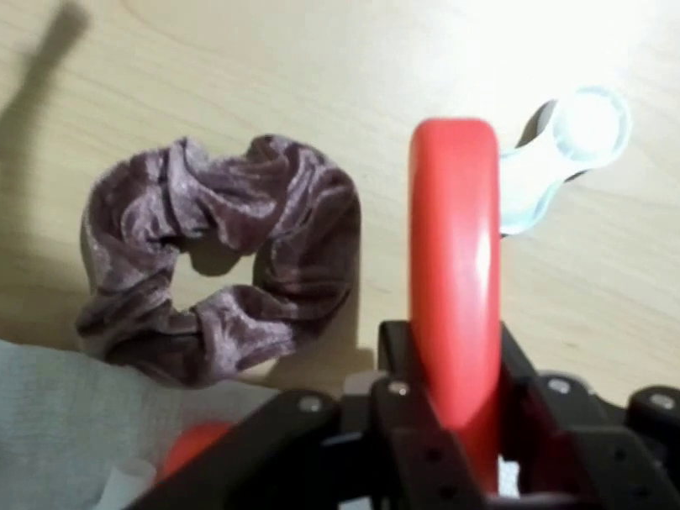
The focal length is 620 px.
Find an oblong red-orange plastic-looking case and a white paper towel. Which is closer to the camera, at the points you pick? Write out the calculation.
Oblong red-orange plastic-looking case: at (453, 144), depth ≈ 14.1 cm
White paper towel: at (65, 414), depth ≈ 24.2 cm
Depths: 14.1 < 24.2
Closer to the camera: oblong red-orange plastic-looking case
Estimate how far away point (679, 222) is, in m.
0.25
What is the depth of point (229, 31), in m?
0.23
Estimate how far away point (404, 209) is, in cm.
23.9
